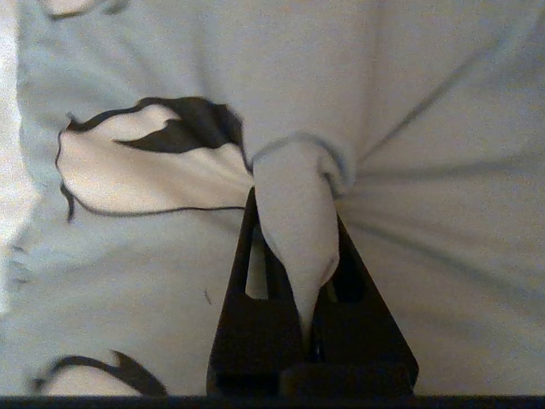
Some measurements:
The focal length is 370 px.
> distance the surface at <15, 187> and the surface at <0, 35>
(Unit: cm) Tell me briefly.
That's roughly 17.8 centimetres.
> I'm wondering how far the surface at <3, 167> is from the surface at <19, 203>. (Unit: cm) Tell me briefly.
Best guess: 5.1 centimetres.
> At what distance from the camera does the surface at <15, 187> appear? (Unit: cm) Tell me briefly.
Close to 41.1 centimetres.
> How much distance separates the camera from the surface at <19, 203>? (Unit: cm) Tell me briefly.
Approximately 40.7 centimetres.
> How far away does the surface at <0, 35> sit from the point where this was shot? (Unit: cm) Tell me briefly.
Depth: 41.7 centimetres.
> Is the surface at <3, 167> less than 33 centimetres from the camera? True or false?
False.
